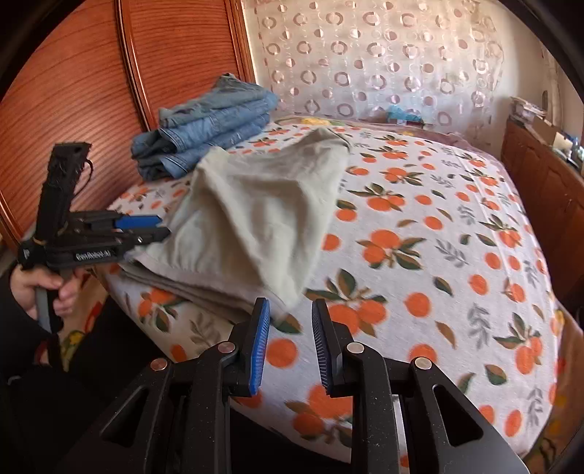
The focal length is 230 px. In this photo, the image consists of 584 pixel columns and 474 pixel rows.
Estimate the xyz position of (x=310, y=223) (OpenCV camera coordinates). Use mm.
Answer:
(16, -20, 199)

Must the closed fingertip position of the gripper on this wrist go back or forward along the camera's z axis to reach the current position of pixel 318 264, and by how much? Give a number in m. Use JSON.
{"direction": "forward", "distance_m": 0.051}

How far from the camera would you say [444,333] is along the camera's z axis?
0.12 metres

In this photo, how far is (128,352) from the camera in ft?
0.59

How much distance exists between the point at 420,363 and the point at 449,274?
0.389 feet

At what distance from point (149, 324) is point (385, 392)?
0.606ft

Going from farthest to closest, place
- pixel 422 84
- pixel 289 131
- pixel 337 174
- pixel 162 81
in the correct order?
pixel 422 84
pixel 162 81
pixel 289 131
pixel 337 174

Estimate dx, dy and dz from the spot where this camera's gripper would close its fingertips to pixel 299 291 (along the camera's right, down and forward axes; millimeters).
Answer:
(5, -5, 31)

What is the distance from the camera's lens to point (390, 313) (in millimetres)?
138

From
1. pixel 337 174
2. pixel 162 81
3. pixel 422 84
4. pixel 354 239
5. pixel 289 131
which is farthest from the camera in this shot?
pixel 422 84

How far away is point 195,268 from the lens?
0.602 ft

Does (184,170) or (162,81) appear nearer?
(184,170)

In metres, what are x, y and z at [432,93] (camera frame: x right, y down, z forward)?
(1.183, -1.279, 1.300)

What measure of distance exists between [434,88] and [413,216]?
1.98m

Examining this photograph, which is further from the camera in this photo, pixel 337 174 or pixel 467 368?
pixel 337 174

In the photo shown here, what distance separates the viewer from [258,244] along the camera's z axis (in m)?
0.18

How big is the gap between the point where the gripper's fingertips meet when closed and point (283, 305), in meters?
0.02

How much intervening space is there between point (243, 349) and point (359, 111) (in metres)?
2.16

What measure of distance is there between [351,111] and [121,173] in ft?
6.15

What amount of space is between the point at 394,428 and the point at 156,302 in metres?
0.20

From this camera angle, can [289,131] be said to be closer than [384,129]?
Yes

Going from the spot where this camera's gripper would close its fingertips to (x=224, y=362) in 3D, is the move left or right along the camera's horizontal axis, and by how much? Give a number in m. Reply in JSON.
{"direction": "left", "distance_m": 0.024}

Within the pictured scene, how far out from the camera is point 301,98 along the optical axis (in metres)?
1.85

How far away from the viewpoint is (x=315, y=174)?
9.32 inches

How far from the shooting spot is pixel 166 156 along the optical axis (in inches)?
12.99

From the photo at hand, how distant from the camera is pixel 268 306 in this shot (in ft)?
0.36

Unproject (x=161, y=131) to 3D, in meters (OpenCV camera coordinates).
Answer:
(-0.222, -0.197, 0.304)
